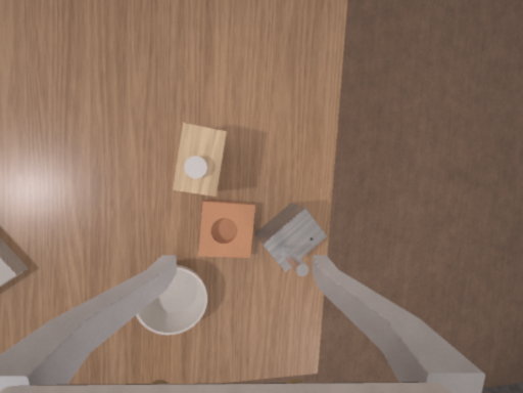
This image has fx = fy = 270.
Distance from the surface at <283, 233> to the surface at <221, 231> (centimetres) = 9.8
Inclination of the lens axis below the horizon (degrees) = 77
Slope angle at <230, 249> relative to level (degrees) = 1
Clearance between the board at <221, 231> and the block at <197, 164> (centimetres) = 1.3
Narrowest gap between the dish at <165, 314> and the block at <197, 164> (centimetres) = 10.5
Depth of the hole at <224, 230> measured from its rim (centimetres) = 1.4
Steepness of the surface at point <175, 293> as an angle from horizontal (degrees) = 0
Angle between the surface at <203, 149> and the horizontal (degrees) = 0
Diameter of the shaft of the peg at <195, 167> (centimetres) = 2.5
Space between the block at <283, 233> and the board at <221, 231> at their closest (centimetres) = 0.6
